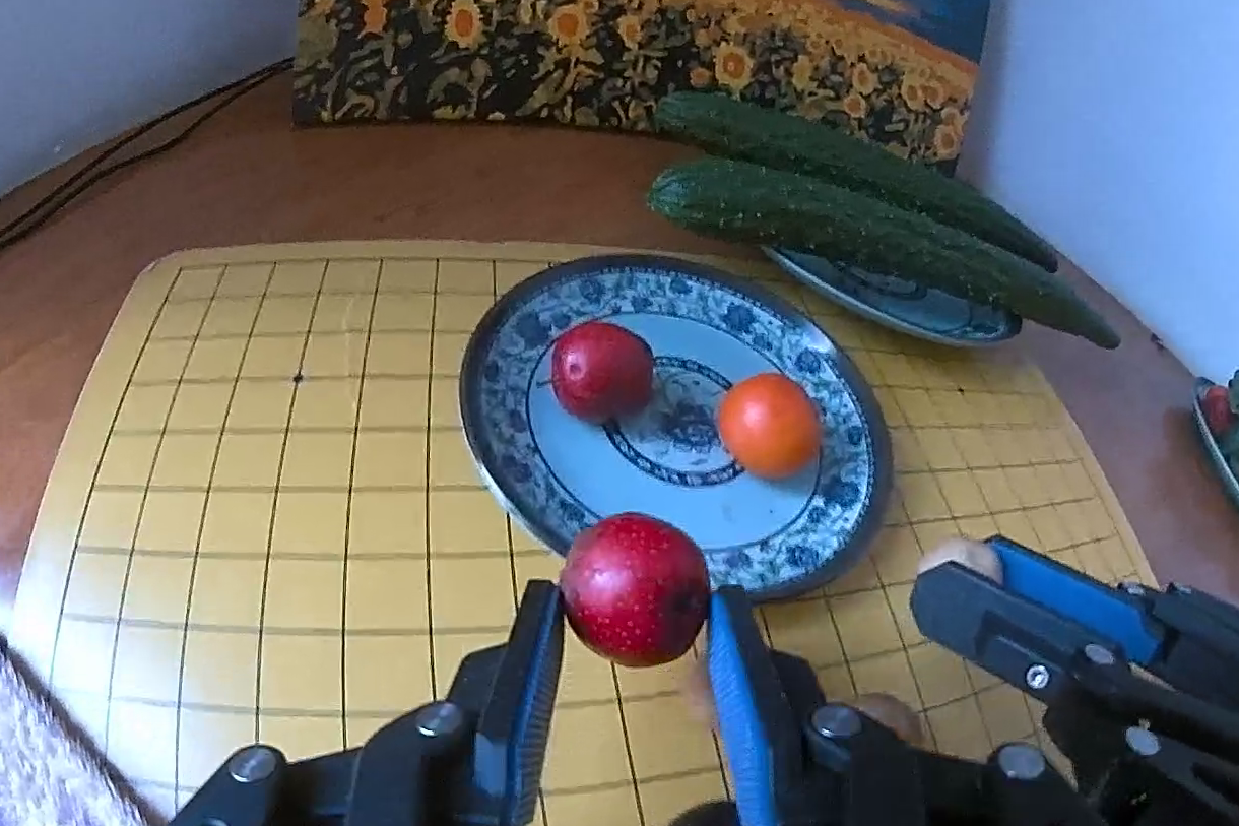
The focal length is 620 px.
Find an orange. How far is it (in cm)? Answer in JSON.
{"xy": [770, 428], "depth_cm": 18.4}
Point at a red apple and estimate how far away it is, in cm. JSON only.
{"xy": [635, 583], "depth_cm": 10.9}
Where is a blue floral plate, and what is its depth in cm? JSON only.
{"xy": [770, 537], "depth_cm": 18.7}
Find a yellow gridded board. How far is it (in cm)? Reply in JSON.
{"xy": [274, 547], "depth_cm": 15.4}
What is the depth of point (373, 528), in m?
0.17
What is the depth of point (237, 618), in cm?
13.9
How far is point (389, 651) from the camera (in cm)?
14.6
